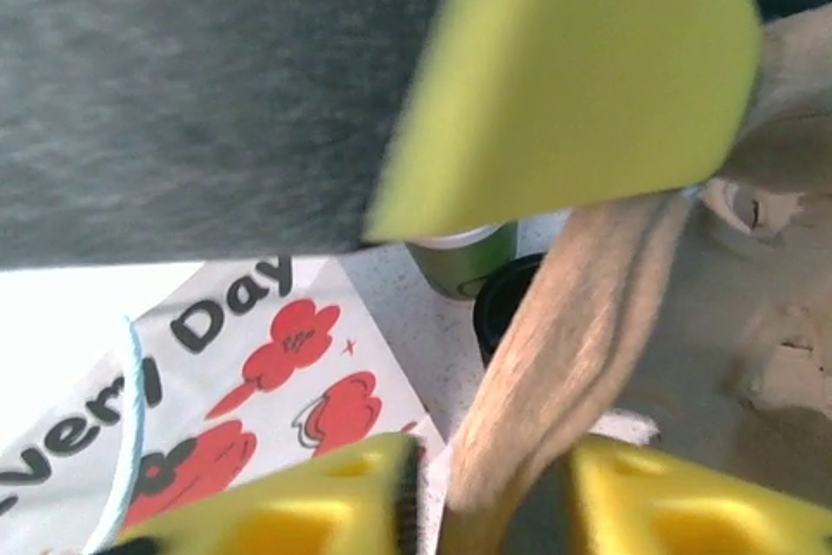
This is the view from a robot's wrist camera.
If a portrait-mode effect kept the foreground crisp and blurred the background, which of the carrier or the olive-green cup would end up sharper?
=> The carrier.
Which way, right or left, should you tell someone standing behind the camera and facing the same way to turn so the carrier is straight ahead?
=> Right.
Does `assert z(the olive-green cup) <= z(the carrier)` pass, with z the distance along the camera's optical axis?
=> No.
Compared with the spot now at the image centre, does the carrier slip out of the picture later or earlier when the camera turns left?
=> Earlier.
